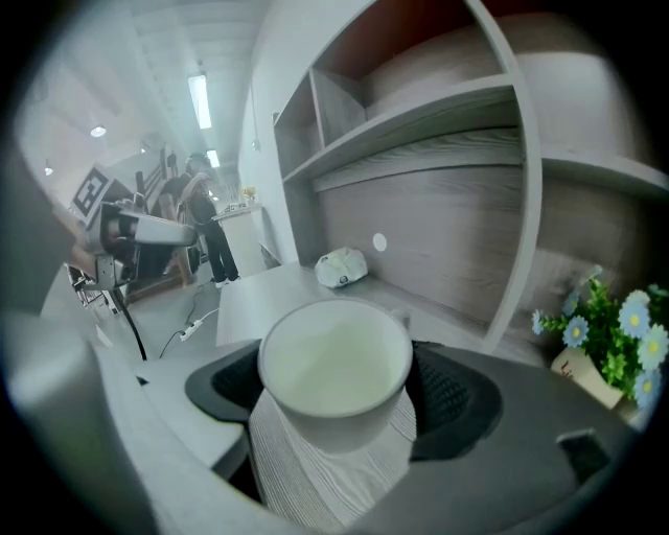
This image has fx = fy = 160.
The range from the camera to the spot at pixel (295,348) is 7.2cm.
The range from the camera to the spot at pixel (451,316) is 28.1cm.
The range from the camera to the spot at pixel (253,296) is 47.8cm.
